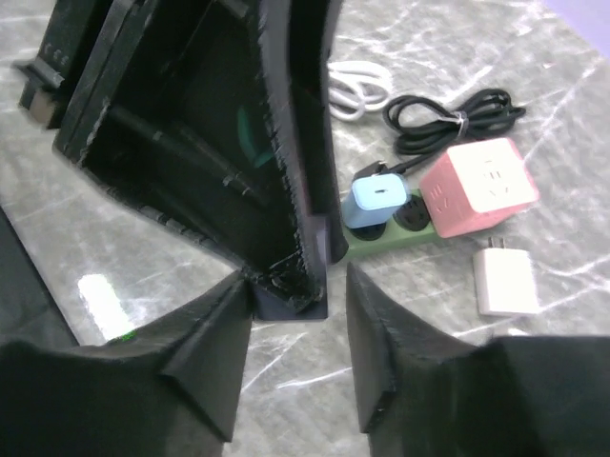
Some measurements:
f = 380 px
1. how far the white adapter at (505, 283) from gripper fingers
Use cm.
26.1
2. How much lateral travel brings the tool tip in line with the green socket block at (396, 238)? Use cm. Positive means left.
-7.9
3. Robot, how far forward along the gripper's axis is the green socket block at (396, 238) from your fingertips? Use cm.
12.4
